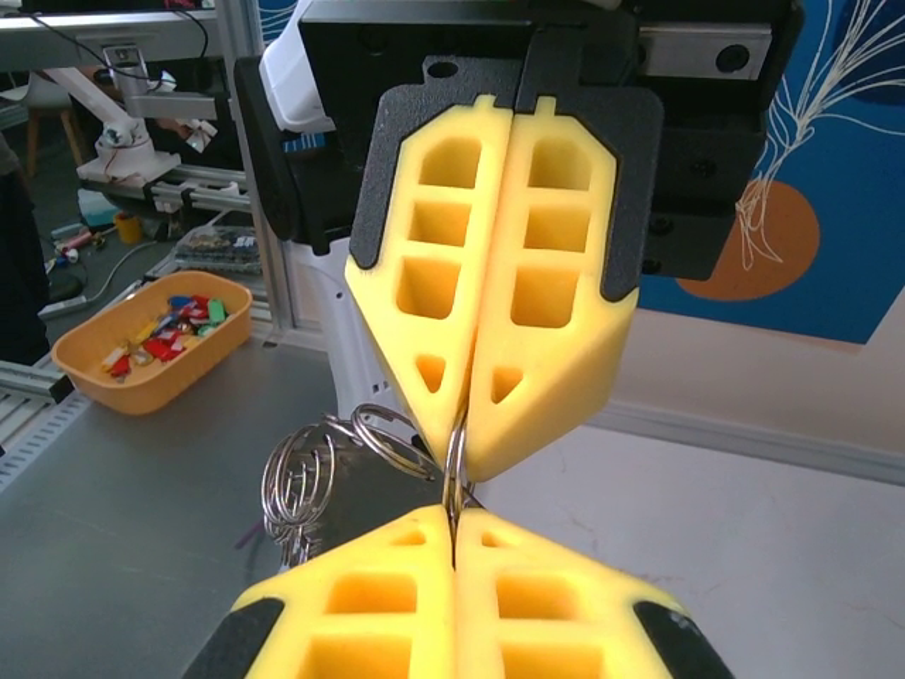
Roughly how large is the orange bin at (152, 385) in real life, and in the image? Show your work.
Real span ≈ 24.8 cm
Opposite edges: (81, 391), (244, 289)
Span in the image = √((244 − 81)² + (391 − 289)²) = 192 px
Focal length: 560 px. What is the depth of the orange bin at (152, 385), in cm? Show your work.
Distance = focal length × real span ÷ span in the image = 560 × 24.8 ÷ 192 = 72.3 cm
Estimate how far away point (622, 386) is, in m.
0.82
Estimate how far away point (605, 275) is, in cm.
8.8
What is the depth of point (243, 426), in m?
0.70
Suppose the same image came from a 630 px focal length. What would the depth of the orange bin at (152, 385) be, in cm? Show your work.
Distance = focal length × real span ÷ span in the image = 630 × 24.8 ÷ 192 = 81.4 cm
